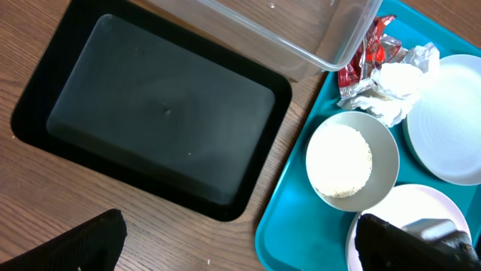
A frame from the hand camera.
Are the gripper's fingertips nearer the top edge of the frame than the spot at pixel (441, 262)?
Yes
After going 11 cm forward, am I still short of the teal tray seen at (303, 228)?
Yes
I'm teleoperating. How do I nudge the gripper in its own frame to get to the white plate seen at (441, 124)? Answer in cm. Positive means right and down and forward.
29.7, 7.0, 26.0
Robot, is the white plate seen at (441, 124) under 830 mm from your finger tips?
Yes
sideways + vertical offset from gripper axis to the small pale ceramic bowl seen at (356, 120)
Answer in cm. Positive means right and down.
14.8, 4.7
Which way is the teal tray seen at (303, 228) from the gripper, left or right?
right
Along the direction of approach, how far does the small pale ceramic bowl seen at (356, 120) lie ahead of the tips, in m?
0.220
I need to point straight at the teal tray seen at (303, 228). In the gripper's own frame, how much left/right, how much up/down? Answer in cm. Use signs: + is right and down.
8.4, 18.4
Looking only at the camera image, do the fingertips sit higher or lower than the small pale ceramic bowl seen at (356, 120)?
Lower
